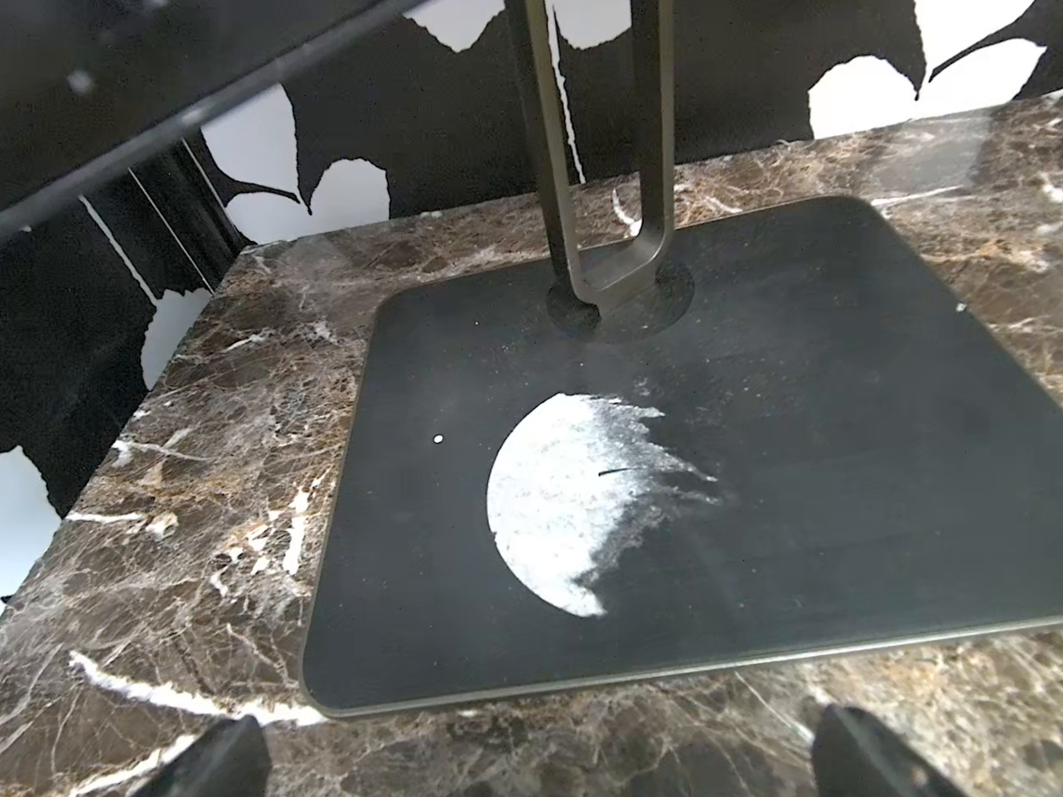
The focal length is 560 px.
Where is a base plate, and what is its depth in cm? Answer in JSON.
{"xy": [851, 492], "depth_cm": 17.8}
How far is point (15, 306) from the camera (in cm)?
29.5
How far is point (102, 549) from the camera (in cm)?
24.6
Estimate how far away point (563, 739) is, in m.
0.158
